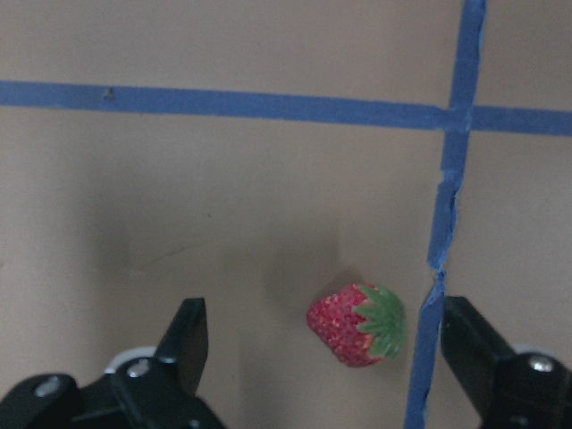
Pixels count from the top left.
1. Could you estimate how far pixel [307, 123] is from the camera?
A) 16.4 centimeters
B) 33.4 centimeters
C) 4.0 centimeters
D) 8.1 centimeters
A) 16.4 centimeters
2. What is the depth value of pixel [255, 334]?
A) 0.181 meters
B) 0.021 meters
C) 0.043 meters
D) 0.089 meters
A) 0.181 meters
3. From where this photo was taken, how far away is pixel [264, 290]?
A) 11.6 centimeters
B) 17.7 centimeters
B) 17.7 centimeters
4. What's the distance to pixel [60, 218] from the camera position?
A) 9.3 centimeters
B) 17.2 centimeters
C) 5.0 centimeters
B) 17.2 centimeters
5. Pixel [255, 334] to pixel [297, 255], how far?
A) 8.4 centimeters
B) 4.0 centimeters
B) 4.0 centimeters
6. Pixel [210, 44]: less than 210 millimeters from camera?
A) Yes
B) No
A) Yes
